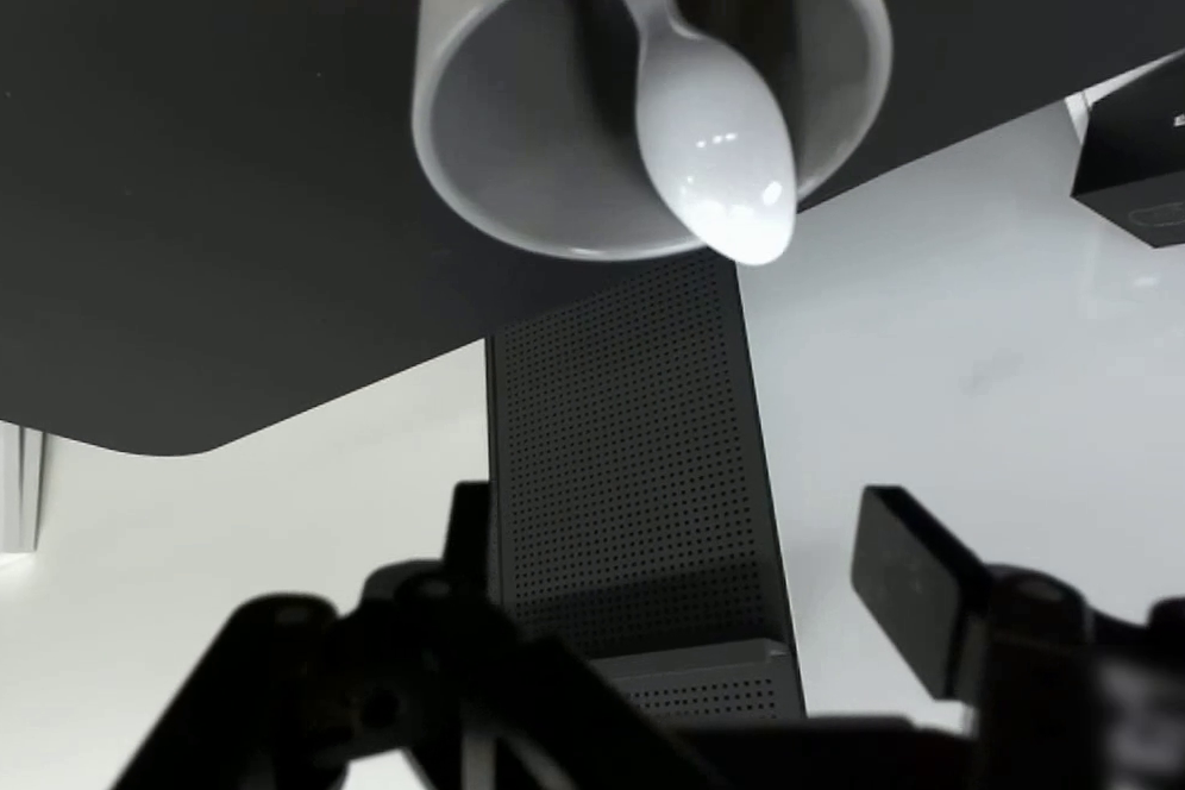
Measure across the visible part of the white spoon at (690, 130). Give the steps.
Actual span ≈ 2.6 cm
Edge pixels: (638, 141), (781, 112)
Span in pixels = √((781 − 638)² + (141 − 112)²) = 146 px
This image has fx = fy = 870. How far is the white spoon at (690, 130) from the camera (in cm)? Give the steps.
Depth = focal length × actual span ÷ span in pixels = 870 × 2.6 ÷ 146 = 15.5 cm
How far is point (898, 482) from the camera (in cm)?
75.1
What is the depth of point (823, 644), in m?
0.757
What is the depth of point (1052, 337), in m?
0.707
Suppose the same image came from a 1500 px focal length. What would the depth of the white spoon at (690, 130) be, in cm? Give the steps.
Depth = focal length × actual span ÷ span in pixels = 1500 × 2.6 ÷ 146 = 26.7 cm
